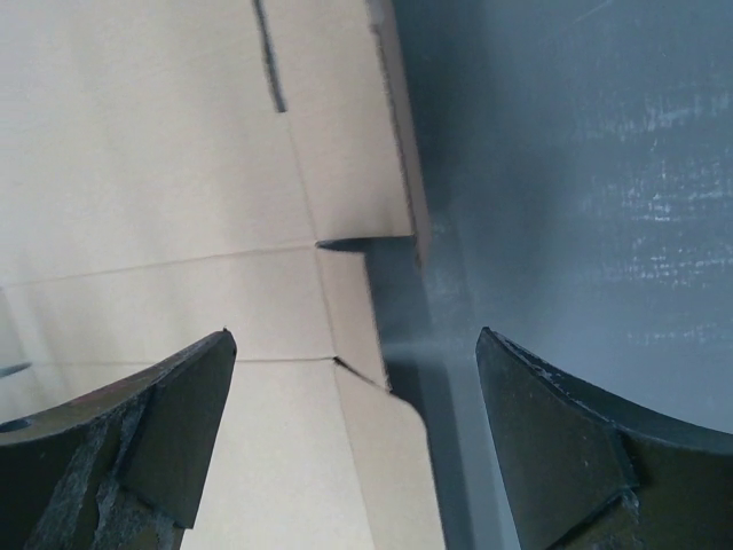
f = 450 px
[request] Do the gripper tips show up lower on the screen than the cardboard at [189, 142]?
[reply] yes
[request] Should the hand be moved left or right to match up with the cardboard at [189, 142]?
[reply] left
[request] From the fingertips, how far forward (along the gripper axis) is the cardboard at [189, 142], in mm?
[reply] 117
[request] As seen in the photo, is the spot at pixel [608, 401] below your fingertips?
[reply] yes
